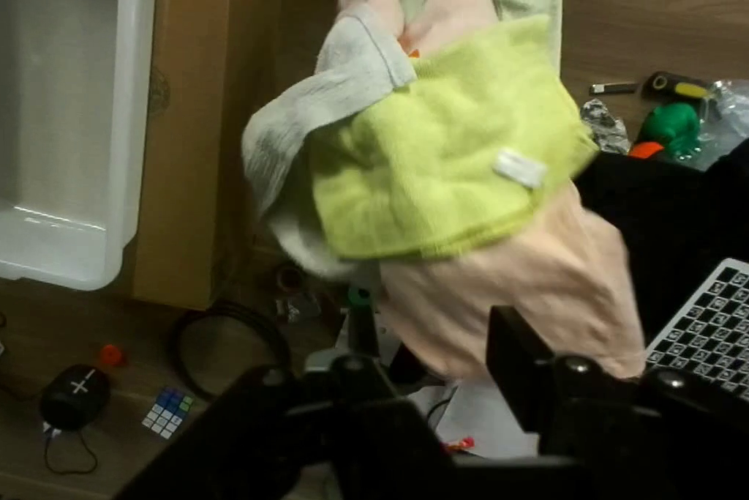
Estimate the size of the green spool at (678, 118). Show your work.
True size ≈ 6.3 cm
Endpoints: (665, 147), (686, 103)
Size in pixels = √((686 − 665)² + (147 − 103)²) = 49 px
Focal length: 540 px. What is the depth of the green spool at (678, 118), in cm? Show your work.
Depth = focal length × true size ÷ size in pixels = 540 × 6.3 ÷ 49 = 69.4 cm
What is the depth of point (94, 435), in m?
1.033
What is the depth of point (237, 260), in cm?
72.2
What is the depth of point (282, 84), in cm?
75.5
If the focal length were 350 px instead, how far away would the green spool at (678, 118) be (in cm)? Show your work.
Depth = focal length × true size ÷ size in pixels = 350 × 6.3 ÷ 49 = 45.0 cm
